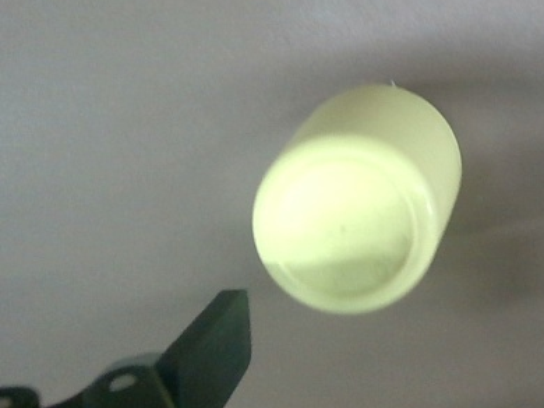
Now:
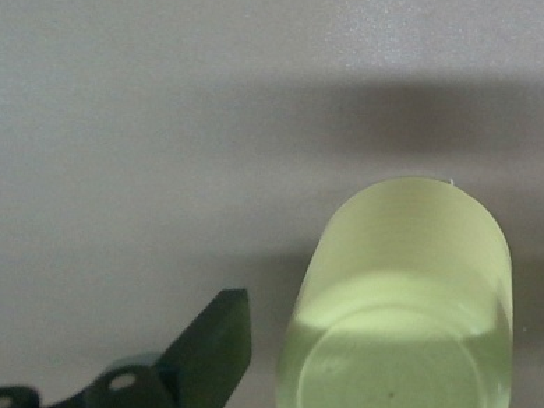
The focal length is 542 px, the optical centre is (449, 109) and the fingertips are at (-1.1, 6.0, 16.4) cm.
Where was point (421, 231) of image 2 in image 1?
[367, 114]
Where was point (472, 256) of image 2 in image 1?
[411, 129]
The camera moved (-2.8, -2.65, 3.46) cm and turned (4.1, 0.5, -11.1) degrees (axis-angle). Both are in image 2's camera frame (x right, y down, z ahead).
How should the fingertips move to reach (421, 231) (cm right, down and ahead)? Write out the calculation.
In image 1: (367, 114)
Lens distortion: small
Without the rotation = (367, 114) rotated by (-4.1, -0.5, 11.1) degrees = (359, 136)
Disparity in y = 136 - 231 = -95 px
Pixels from centre = 136 - 109 = 27 px
Depth = (focal length * move down - pixels from centre * move ahead) / disparity = (542 * (-2.65) - 27 * 3.46) / (-95) = (-1436.3 - 93.42) / (-95) = -1529.72 / (-95) = 16.1 cm
Right of the camera = (x - centre x) * depth / focal length = (421 - 449) * 16.1 / 542 = -0.8 cm
Down from the camera = (y - centre y) * depth / focal length = (231 - 109) * 16.1 / 542 = 3.6 cm
Offset = (right, down, depth) - fingertips = (-0.8, 3.6, 16.1) - (-1.1, 6.0, 16.4) = (0.3, -2.4, -0.3) cm
Between the fingers? no
